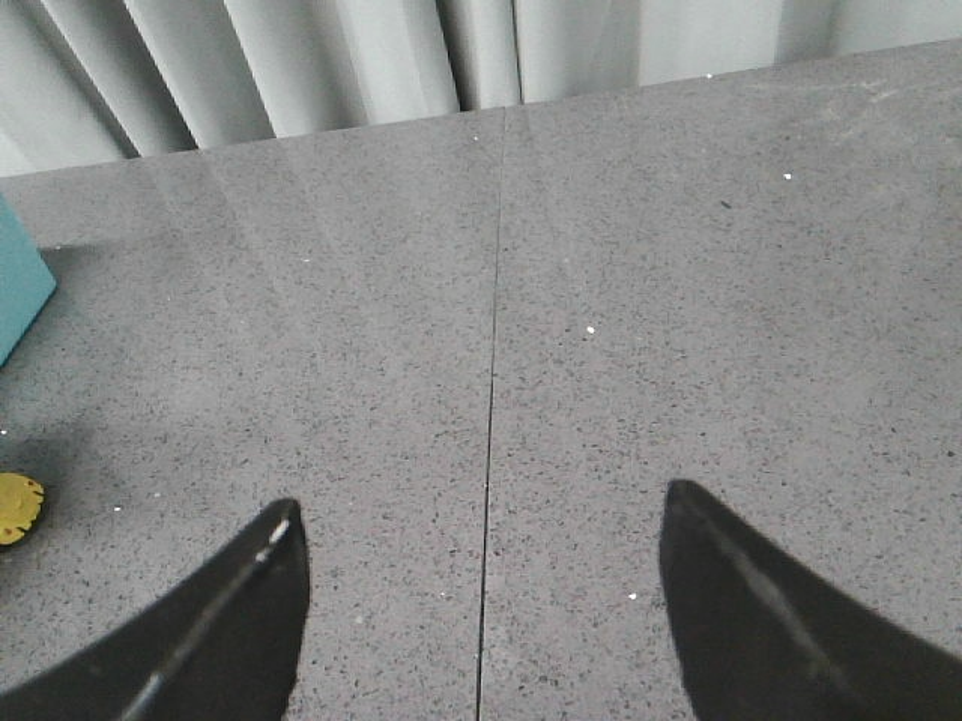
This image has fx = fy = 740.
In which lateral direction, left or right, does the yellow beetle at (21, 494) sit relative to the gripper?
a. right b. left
b
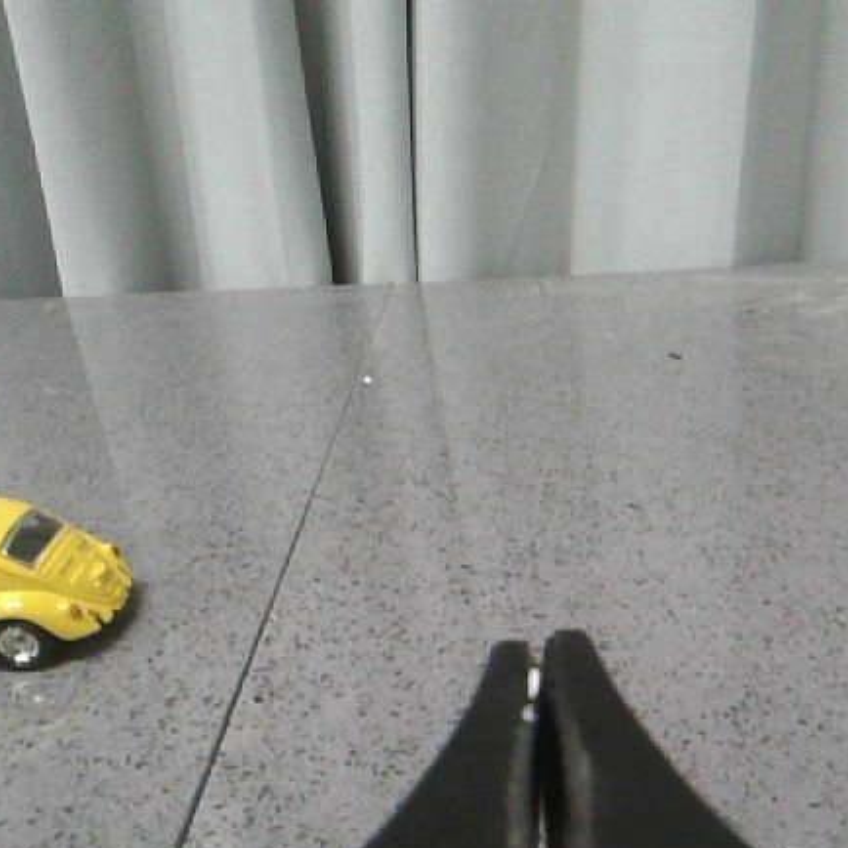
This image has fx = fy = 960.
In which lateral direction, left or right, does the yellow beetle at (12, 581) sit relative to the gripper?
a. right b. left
b
